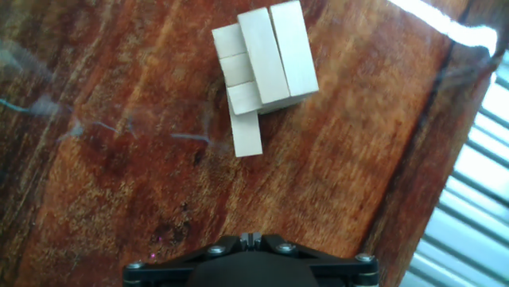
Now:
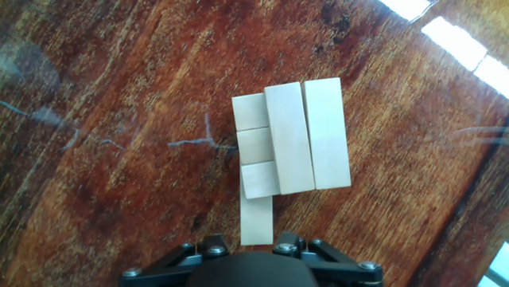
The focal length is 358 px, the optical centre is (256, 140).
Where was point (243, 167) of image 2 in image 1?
[230, 89]
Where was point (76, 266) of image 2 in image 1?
[96, 207]
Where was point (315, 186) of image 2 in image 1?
[290, 94]
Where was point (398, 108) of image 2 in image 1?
[359, 39]
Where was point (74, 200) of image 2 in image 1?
[87, 150]
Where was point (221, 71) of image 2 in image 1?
[201, 22]
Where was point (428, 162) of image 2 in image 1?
[390, 83]
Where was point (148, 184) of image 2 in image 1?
[150, 129]
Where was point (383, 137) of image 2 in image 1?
[349, 65]
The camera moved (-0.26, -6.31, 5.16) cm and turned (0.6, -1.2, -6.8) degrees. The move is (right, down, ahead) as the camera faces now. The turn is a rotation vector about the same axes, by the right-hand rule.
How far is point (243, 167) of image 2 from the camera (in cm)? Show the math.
Match in image 1: (230, 89)
Lens distortion: small
With the camera's turn undone = (230, 89) rotated by (-0.6, 1.2, 6.8) degrees = (244, 91)
Disparity in y = 91 - 167 = -76 px
Pixels from centre = 91 - 140 = -49 px
Depth = (focal length × move down - pixels from centre × move ahead) / disparity = (358 × (-6.31) - (-49) × 5.16) / (-76) = (-2258.98 - (-252.84)) / (-76) = -2006.14 / (-76) = 26.4 cm
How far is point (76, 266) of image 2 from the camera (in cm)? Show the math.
Match in image 1: (96, 207)
Lens distortion: small
With the camera's turn undone = (96, 207) rotated by (-0.6, 1.2, 6.8) degrees = (98, 191)
Disparity in y = 191 - 266 = -75 px
Pixels from centre = 191 - 140 = 51 px
Depth = (focal length × move down - pixels from centre × move ahead) / disparity = (358 × (-6.31) - 51 × 5.16) / (-75) = (-2258.98 - 263.16) / (-75) = -2522.14 / (-75) = 33.6 cm
